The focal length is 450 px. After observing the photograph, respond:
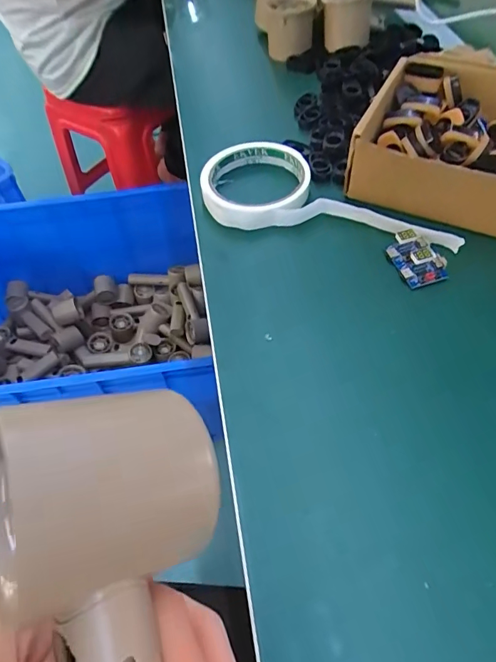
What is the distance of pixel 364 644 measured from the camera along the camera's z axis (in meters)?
0.202

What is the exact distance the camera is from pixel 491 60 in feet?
1.239

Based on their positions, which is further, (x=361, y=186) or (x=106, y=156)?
(x=106, y=156)

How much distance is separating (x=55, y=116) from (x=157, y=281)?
424 mm

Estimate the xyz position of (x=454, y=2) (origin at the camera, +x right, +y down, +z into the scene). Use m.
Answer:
(0.306, -0.488, 0.662)

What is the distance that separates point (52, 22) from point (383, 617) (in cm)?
96.9

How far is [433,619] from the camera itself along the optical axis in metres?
0.206

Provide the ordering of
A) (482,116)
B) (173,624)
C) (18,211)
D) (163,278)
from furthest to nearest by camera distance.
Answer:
(163,278)
(18,211)
(482,116)
(173,624)

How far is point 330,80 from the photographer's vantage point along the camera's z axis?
18.30 inches

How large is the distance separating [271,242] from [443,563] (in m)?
0.248

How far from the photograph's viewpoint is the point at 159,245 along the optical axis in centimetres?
105.4

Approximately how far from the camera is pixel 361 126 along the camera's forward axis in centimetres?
33.9

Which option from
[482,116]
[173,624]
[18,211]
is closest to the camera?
[173,624]

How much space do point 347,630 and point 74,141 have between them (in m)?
1.156

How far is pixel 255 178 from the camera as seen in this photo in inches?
16.37

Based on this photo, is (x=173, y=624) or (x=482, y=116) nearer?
(x=173, y=624)

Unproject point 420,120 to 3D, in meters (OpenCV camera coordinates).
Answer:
(0.147, -0.179, 0.381)

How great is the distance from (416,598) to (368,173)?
28.3 cm

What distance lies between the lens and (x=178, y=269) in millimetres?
1109

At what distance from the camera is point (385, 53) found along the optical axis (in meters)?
0.485

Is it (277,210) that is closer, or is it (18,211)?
(277,210)

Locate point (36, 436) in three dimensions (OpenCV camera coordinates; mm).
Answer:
(-58, 29, 122)

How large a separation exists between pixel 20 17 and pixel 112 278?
21.48 inches
